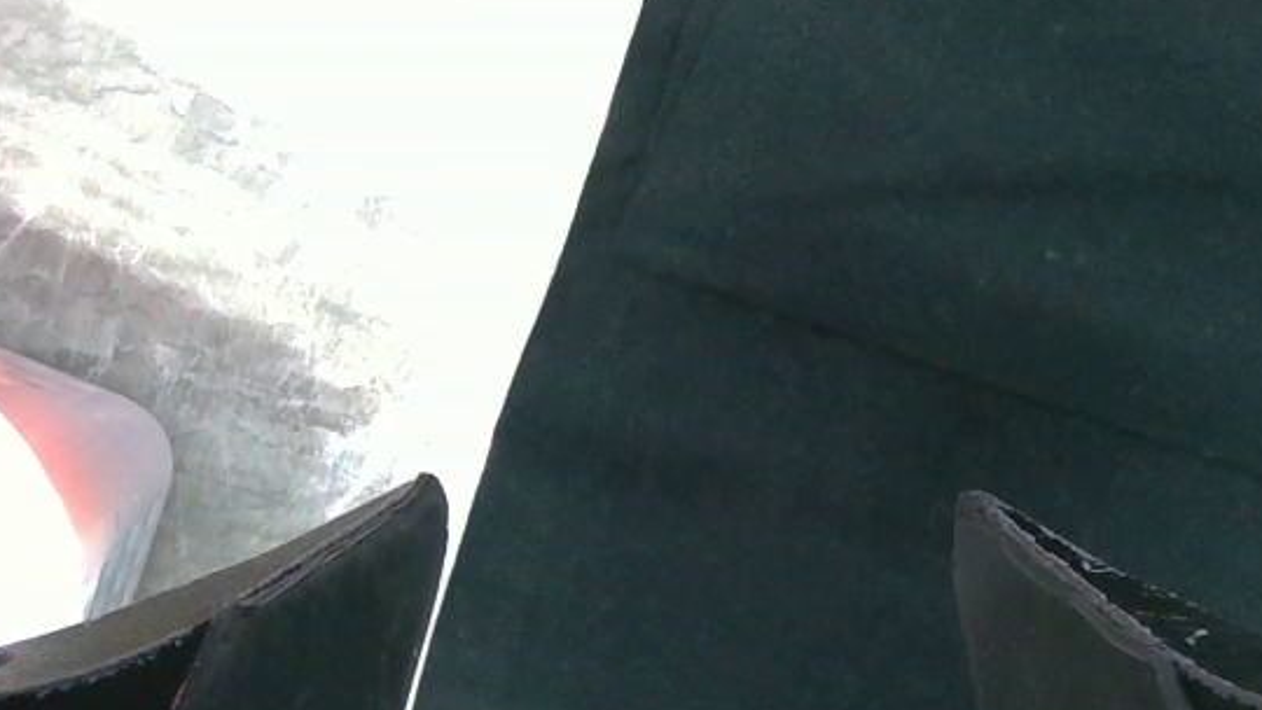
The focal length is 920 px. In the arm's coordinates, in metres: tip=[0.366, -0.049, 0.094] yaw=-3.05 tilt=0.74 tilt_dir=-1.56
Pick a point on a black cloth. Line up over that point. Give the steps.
Black cloth: at (1034, 171)
Going straight down, the gripper lands at: (689, 423)
Offset right in the picture: about 0.083 m
Offset up in the picture: about 0.062 m
Picture right, in the arm's axes = (cos(yaw), sin(yaw)) = (cos(-3.05), sin(-3.05)) = (-0.996, -0.091)
Picture up, in the arm's axes = (-sin(yaw), cos(yaw)) = (0.091, -0.996)
Move = offset right * picture right + offset up * picture up = 0.083 * (-0.996, -0.091) + 0.062 * (0.091, -0.996) = (-0.077, -0.069) m
Target = tip + move = (0.366, -0.049) + (-0.077, -0.069) = (0.289, -0.118) m
Distance to move = sqrt((-0.077)^2 + (-0.069)^2) = 0.103 m
Lined up to begin with (within 0.02 m)? 0.103 >= 0.02, so no
